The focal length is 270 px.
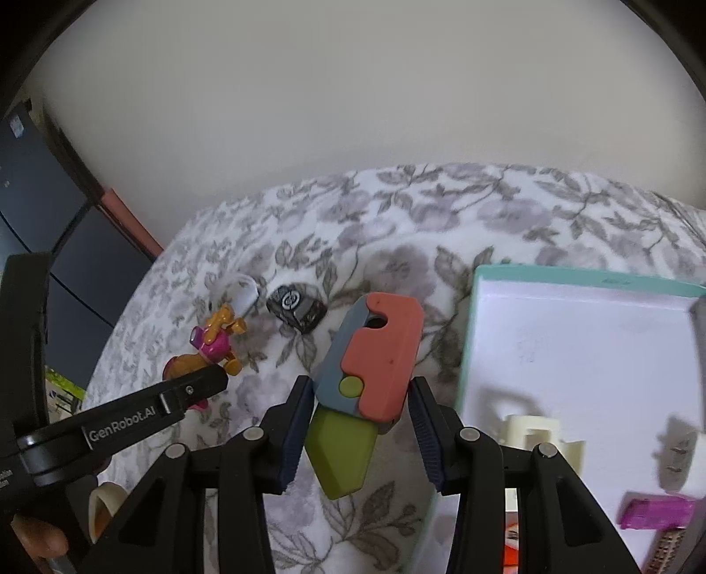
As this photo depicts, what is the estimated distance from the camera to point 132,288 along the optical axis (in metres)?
1.109

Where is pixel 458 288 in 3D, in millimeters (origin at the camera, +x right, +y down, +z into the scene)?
(79, -18, 203)

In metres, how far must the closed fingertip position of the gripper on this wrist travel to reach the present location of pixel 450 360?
0.078

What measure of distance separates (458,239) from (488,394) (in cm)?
14.2

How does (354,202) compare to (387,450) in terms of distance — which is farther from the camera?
(354,202)

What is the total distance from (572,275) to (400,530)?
0.200m

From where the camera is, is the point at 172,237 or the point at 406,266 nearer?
the point at 406,266

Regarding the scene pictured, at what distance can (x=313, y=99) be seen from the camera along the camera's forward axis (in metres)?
0.316

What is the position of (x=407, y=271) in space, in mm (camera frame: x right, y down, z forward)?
(43, -35, 233)

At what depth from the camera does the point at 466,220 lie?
24.0cm

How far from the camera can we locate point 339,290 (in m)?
0.251

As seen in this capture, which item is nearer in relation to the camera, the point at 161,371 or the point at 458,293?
the point at 458,293

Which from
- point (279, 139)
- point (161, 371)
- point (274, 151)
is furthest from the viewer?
point (274, 151)

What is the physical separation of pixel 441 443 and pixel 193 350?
322 mm

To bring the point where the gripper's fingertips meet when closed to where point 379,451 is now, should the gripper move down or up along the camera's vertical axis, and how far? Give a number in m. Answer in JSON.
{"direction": "down", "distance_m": 0.055}

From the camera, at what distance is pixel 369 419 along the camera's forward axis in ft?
0.333

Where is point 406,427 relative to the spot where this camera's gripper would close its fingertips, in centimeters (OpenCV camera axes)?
(3.0, 3.8, 3.4)

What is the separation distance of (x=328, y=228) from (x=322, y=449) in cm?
27.1

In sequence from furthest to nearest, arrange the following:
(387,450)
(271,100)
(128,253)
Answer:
1. (128,253)
2. (271,100)
3. (387,450)

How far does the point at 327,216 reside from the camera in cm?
33.6

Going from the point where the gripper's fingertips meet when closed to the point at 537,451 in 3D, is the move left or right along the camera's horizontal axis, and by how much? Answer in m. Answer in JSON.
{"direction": "right", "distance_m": 0.054}

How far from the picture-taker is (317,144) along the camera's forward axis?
391 millimetres

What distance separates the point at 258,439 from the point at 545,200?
0.306 metres

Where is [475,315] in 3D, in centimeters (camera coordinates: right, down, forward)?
(7.3, 0.3, 16.0)

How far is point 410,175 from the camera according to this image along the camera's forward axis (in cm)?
31.8

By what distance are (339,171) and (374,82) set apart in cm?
16.9

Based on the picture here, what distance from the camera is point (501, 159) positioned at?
281mm
